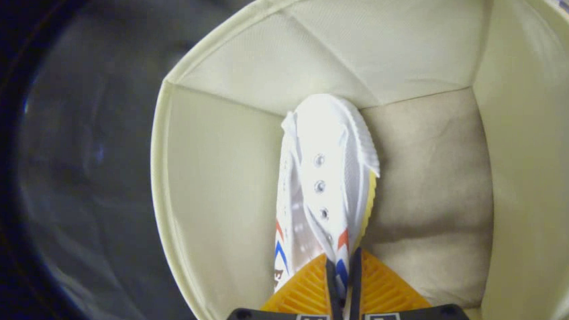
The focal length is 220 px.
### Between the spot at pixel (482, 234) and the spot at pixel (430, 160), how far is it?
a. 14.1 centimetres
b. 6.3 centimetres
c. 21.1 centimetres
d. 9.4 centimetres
d

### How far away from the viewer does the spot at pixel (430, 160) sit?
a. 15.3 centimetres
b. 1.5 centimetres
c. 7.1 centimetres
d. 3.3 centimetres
a

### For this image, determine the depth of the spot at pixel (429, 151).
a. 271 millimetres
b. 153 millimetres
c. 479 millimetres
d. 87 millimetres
b

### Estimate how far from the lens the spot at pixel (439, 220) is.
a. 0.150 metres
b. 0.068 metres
a

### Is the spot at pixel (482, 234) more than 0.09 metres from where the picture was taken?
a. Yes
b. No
a

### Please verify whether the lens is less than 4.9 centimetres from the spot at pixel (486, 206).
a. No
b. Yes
a

